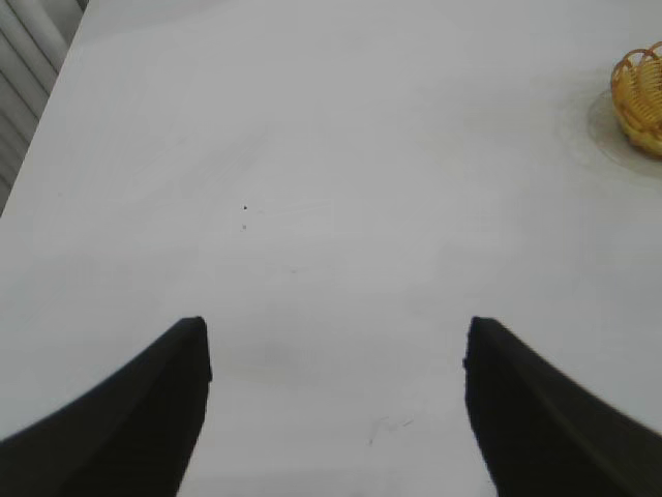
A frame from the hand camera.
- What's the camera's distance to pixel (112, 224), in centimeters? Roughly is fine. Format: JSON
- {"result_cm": 43}
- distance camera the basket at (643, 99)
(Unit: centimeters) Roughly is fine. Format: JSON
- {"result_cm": 45}
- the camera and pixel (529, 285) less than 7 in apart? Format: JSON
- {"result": false}
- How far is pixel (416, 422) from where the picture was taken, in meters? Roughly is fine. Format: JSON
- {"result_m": 0.33}
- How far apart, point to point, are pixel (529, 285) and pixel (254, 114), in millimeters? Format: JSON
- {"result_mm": 285}
